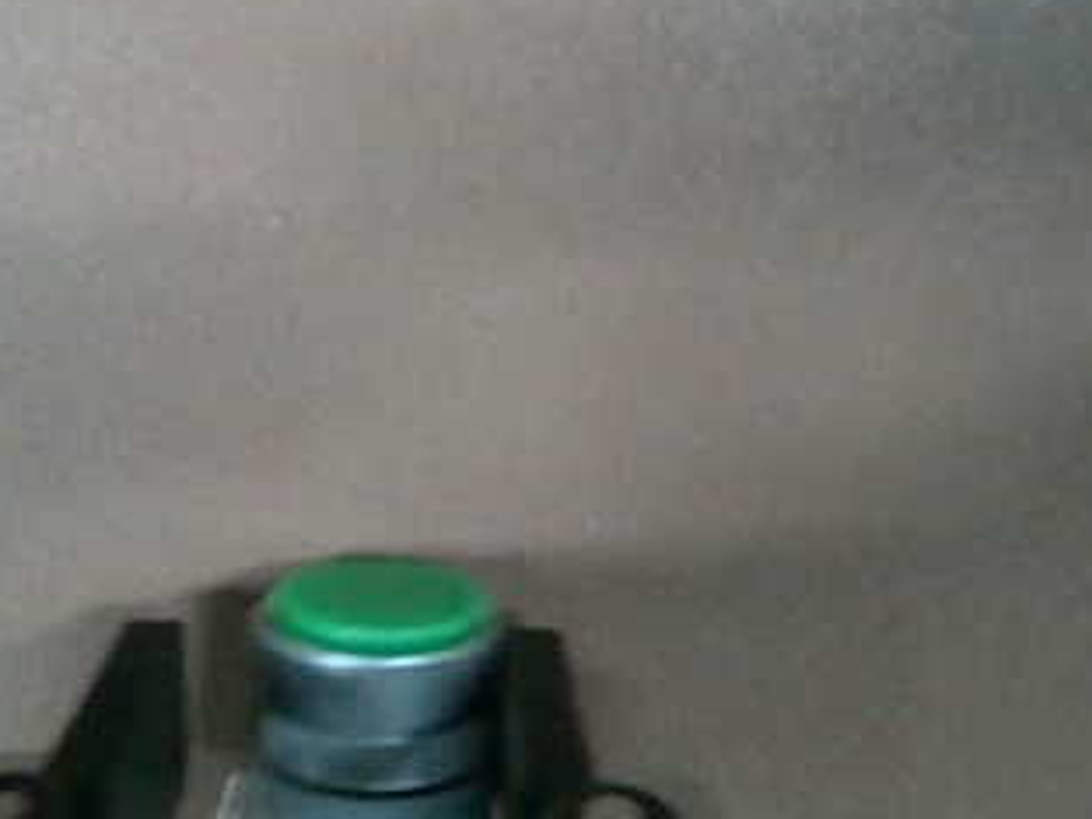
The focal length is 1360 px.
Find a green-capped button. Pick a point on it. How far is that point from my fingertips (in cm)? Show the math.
Where the fingertips would meet: pixel (339, 759), depth ≈ 16.4 cm
Green-capped button: pixel (369, 607), depth ≈ 14.4 cm
Ahead = object depth - fingertip depth = 14.4 - 16.4 = -2.0 cm
Right of the fingertips ≈ 0.5 cm
Down from the fingertips ≈ -2.4 cm
Total distance = √(ahead² + right² + down²) = √((-2.0)² + 0.5² + (-2.4)²) = 3.2 cm
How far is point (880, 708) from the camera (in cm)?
16.3
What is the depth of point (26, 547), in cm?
16.1
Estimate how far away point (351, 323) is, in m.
0.158
